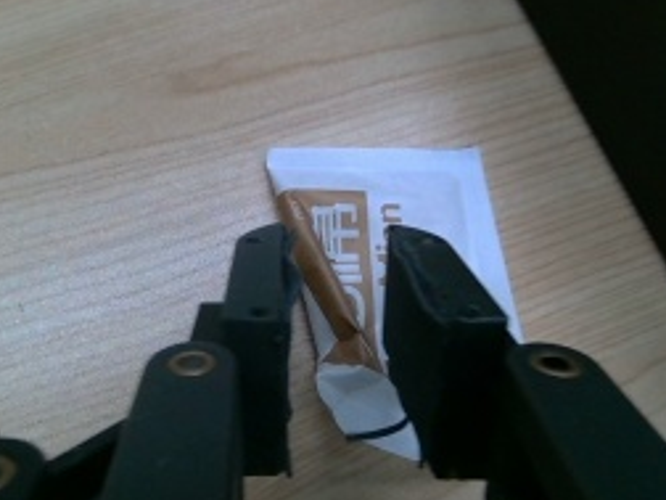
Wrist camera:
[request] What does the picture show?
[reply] A black two-fingered gripper is positioned over a crumpled white and brown packet on a light wood-grain surface.
[request] Find the distance between the packet @ (387,210) and the camera. Report lengths in centimeters. No need to be exact. Spell it out.
[reply] Thirteen centimetres
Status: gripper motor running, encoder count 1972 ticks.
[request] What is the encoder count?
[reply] 1972 ticks
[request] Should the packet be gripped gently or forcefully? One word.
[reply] Gently
